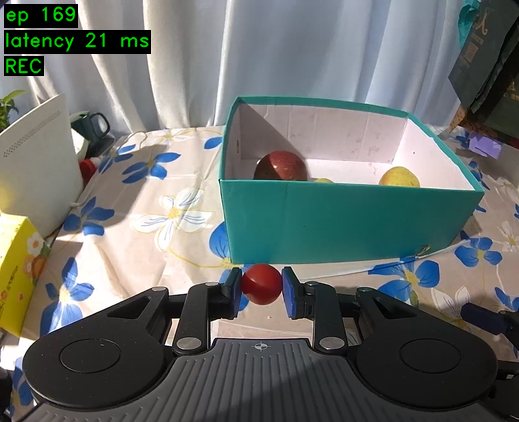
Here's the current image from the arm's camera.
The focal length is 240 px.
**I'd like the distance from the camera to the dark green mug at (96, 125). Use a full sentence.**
Measured from the camera, the dark green mug at (96, 125) is 43.2 centimetres away.

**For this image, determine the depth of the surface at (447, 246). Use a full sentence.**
The camera is separated from the surface at (447, 246) by 24.6 centimetres.

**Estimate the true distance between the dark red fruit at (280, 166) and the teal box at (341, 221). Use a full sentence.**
The teal box at (341, 221) lies at a distance from the dark red fruit at (280, 166) of about 10.2 centimetres.

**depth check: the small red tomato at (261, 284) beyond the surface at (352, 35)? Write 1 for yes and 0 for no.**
0

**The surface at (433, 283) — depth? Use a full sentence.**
Relative to the camera, the surface at (433, 283) sits at a depth of 22.6 centimetres.

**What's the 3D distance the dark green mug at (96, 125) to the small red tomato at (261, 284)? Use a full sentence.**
Between the dark green mug at (96, 125) and the small red tomato at (261, 284), the distance is 53.7 centimetres.

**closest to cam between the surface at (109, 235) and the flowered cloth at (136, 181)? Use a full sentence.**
Looking at the surface at (109, 235) and the flowered cloth at (136, 181), the camera sits closer to the surface at (109, 235).

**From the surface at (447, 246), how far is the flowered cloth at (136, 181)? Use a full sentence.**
From the surface at (447, 246) to the flowered cloth at (136, 181) it is 46.6 centimetres.

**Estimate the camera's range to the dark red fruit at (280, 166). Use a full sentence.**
The estimated depth of the dark red fruit at (280, 166) from the camera is 26.9 centimetres.

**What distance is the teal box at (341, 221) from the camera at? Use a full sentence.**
The range from the camera to the teal box at (341, 221) is 20.1 centimetres.

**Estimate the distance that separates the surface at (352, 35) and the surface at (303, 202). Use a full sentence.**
A string stretched from the surface at (352, 35) to the surface at (303, 202) would measure 43.4 centimetres.

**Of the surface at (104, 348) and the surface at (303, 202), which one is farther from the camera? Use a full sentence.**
Between the surface at (303, 202) and the surface at (104, 348), the greater distance from the camera belongs to the surface at (303, 202).

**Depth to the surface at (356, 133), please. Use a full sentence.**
The camera depth at the surface at (356, 133) is 35.8 centimetres.

